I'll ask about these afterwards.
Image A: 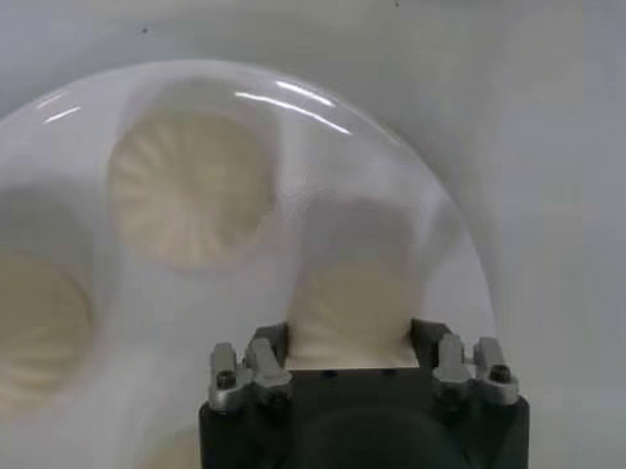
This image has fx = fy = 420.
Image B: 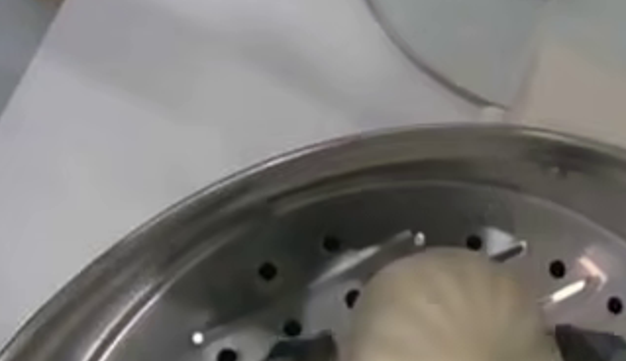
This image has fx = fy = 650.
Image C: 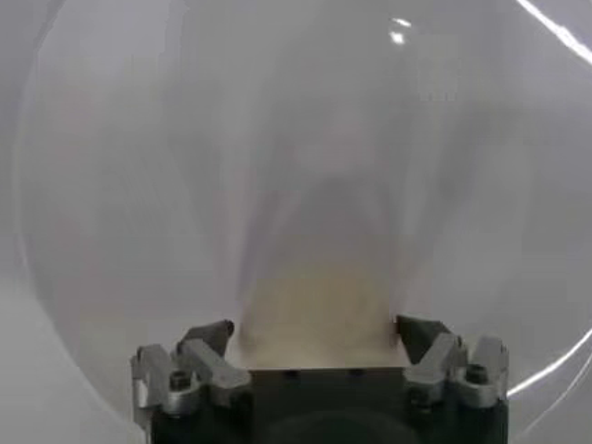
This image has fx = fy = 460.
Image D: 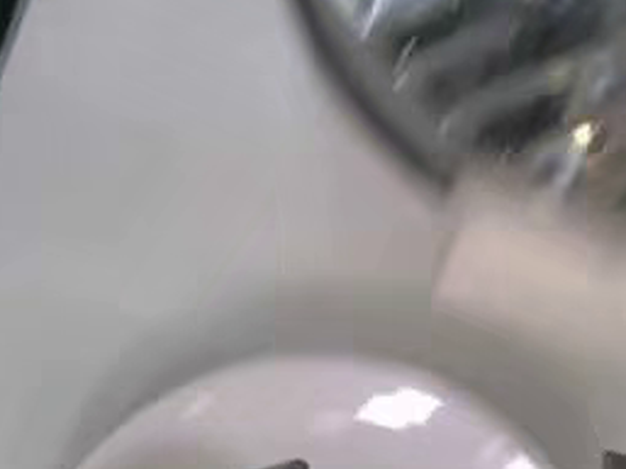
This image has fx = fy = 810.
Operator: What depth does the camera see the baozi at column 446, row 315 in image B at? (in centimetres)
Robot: 22.0 cm
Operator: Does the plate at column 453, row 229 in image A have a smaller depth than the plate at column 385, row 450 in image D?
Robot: Yep
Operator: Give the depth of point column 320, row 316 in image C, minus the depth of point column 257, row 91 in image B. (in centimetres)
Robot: -16.9 cm
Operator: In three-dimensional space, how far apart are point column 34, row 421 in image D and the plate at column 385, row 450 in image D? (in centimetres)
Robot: 18.9 cm
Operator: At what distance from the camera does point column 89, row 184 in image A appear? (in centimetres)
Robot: 23.1 cm
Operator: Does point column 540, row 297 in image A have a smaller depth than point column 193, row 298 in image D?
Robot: Yep
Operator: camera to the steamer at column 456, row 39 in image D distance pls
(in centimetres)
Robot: 31.5 cm
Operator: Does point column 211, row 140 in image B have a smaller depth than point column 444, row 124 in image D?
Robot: Nope
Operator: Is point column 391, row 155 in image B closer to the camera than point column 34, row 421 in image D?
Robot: Yep
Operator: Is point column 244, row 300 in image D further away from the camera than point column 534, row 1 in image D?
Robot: Yep
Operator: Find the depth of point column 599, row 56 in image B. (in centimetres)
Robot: 39.9 cm
